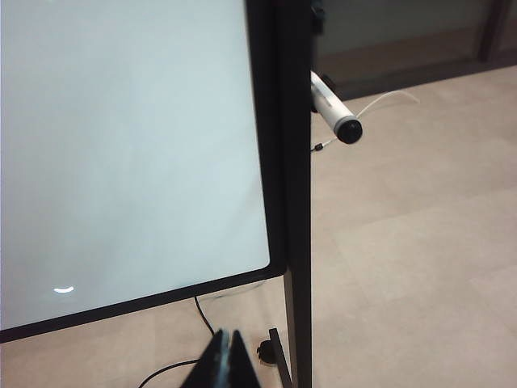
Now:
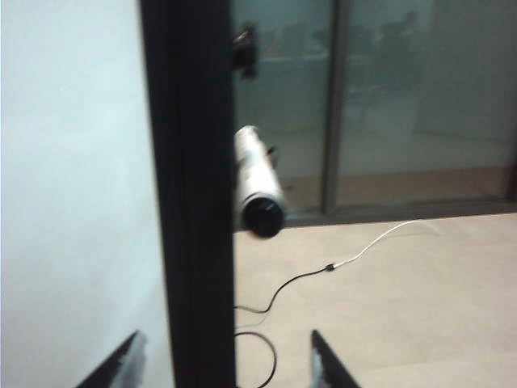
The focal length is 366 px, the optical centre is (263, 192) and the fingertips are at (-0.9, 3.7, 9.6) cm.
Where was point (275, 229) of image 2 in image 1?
[359, 138]
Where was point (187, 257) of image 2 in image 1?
[280, 161]
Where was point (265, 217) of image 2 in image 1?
[353, 132]
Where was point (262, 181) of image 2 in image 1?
[342, 108]
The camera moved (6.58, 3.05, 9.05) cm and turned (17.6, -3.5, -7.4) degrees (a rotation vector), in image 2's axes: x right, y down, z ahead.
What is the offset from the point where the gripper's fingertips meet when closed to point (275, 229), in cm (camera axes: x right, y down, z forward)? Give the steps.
In image 1: (359, 138)
Lens distortion: small
With the camera's turn undone = (359, 138) rotated by (-17.6, 3.5, 7.4) degrees = (383, 266)
Shift in x = 383 - 275 = 108 px
Pixels from centre = 383 - 263 = 120 px
Depth = (focal length × move right - pixels from centre × move ahead) / shift = (366 × 6.58 - 120 × 9.05) / 108 = (2408.28 - 1086) / 108 = 1322.28 / 108 = 12.2 cm
Right of the camera = (x - centre x) × depth / focal length = (275 - 263) × 12.2 / 366 = 0.4 cm
Down from the camera = (y - centre y) × depth / focal length = (229 - 192) × 12.2 / 366 = 1.2 cm
From the fingertips = (right, down, depth) - fingertips = (0.4, 1.2, 12.2) - (-0.9, 3.7, 9.6) = (1.3, -2.5, 2.6) cm
Between the fingers? no
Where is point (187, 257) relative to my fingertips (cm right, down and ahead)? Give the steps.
In image 1: (280, 161)
Lens distortion: small
With the camera's turn undone = (280, 161) rotated by (-17.6, 3.5, 7.4) degrees = (300, 279)
Shift in x = 300 - 187 = 113 px
Pixels from centre = 300 - 263 = 37 px
Depth = (focal length × move right - pixels from centre × move ahead) / shift = (366 × 6.58 - 37 × 9.05) / 113 = (2408.28 - 334.85) / 113 = 2073.43 / 113 = 18.3 cm
Right of the camera = (x - centre x) × depth / focal length = (187 - 263) × 18.3 / 366 = -3.8 cm
Down from the camera = (y - centre y) × depth / focal length = (257 - 192) × 18.3 / 366 = 3.2 cm
From the fingertips = (right, down, depth) - fingertips = (-3.8, 3.2, 18.3) - (-0.9, 3.7, 9.6) = (-2.9, -0.5, 8.7) cm
Between the fingers? no
